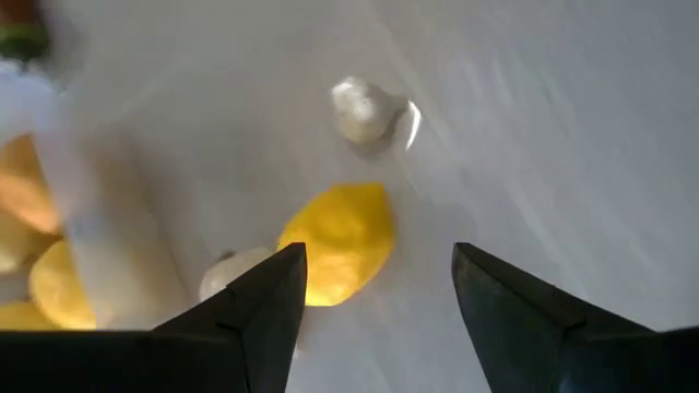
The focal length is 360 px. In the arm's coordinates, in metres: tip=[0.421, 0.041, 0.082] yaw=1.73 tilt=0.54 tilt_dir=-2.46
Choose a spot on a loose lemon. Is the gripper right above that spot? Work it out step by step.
Loose lemon: at (340, 240)
Where the gripper would land: (417, 252)
Gap right in the image ≈ -0.029 m
Gap up in the image ≈ 0.006 m
Image right, in the arm's axes = (cos(yaw), sin(yaw)) = (cos(1.73), sin(1.73)) = (-0.159, 0.987)
Image up, in the arm's axes = (-sin(yaw), cos(yaw)) = (-0.987, -0.159)
Move = gap right × image right + gap up × image up = -0.029 × (-0.159, 0.987) + 0.006 × (-0.987, -0.159) = (-0.001, -0.030) m
New position = tip + move = (0.421, 0.041) + (-0.001, -0.030) = (0.420, 0.011) m
Length of the move = √((-0.001)² + (-0.030)²) = 0.030 m
Lined up (within 0.02 m)? 0.030 ≥ 0.02, so no
